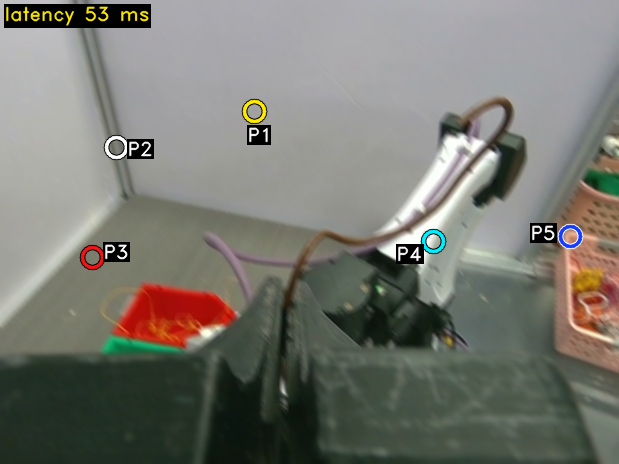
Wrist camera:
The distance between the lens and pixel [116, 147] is 102.6 centimetres.
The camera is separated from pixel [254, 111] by 90.7 centimetres.
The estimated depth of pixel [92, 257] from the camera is 90.9 centimetres.
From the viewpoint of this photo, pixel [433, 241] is 44.3 centimetres away.
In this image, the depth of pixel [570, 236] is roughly 93.4 centimetres.
